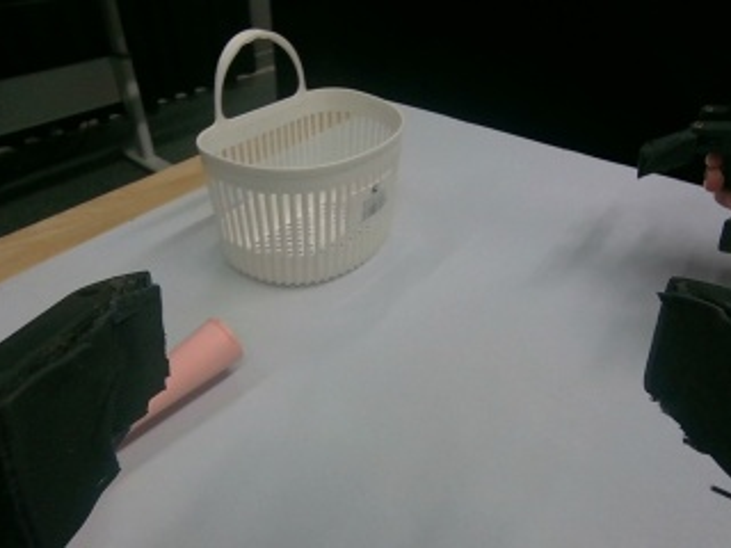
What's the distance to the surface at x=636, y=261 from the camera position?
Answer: 41.3 centimetres
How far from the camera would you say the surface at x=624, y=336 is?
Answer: 34.3 centimetres
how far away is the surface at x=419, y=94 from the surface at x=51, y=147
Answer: 178.5 centimetres
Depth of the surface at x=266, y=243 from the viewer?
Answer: 34.7 centimetres
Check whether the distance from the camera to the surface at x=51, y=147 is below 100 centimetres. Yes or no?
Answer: No
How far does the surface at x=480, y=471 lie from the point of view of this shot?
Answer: 26.2 centimetres
